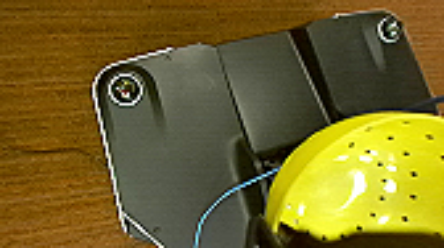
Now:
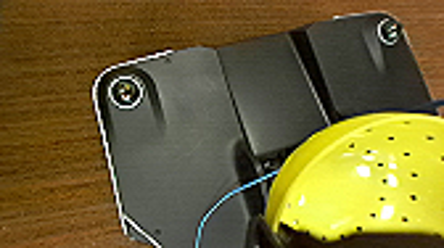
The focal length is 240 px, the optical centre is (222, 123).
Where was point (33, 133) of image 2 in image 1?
[32, 130]
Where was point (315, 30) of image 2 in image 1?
[315, 28]
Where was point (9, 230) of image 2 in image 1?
[9, 228]
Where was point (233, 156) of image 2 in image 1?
[233, 155]
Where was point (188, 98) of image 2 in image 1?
[188, 96]
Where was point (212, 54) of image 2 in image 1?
[212, 51]
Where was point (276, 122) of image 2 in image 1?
[276, 120]
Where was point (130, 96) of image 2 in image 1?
[130, 93]
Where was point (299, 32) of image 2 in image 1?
[300, 30]
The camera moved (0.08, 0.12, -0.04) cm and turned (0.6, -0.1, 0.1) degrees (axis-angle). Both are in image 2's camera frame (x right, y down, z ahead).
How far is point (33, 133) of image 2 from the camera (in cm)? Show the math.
In image 1: (32, 130)
Lens distortion: small
With the camera's turn undone = (32, 130) rotated by (-0.6, 0.1, -0.1) degrees = (33, 133)
Disparity in x = 33 - 33 = 0 px, too small to triangulate
Depth ≈ 57.9 cm
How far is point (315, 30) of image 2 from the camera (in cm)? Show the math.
In image 1: (315, 28)
Lens distortion: small
With the camera's turn undone = (315, 28) rotated by (-0.6, 0.1, -0.1) degrees = (315, 31)
Disparity in y = 31 - 30 = 1 px, too small to triangulate
Depth ≈ 49.6 cm
